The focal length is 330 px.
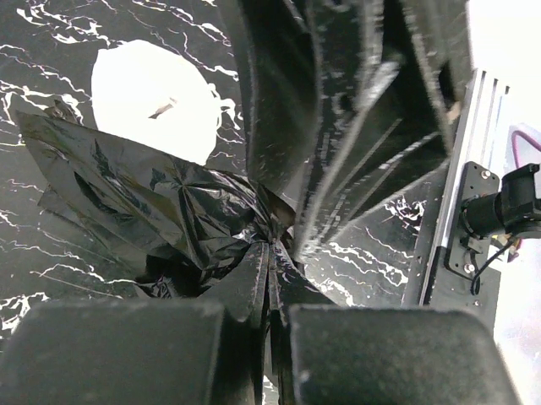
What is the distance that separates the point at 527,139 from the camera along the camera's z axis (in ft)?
2.08

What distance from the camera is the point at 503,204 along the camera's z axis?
452 mm

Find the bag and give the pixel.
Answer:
[152, 202]

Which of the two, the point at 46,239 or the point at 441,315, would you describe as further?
the point at 46,239

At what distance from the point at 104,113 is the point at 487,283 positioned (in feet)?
1.90

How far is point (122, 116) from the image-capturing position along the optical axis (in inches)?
12.64

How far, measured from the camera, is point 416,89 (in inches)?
4.15

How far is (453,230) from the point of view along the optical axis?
520mm

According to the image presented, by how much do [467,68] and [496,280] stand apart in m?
0.52

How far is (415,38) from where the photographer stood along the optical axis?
0.283 ft

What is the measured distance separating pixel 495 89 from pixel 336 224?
68.7 cm

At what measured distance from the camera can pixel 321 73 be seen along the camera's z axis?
0.10 metres

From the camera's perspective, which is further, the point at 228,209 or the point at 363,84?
the point at 228,209

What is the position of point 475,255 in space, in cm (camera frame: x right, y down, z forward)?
(32.2, 7.9, 51.6)

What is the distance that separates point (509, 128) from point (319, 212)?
2.222 ft

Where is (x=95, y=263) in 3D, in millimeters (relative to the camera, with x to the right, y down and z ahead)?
(-202, 67, 374)

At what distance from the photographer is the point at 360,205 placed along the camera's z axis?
0.15 meters

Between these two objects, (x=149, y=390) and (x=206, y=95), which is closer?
(x=149, y=390)
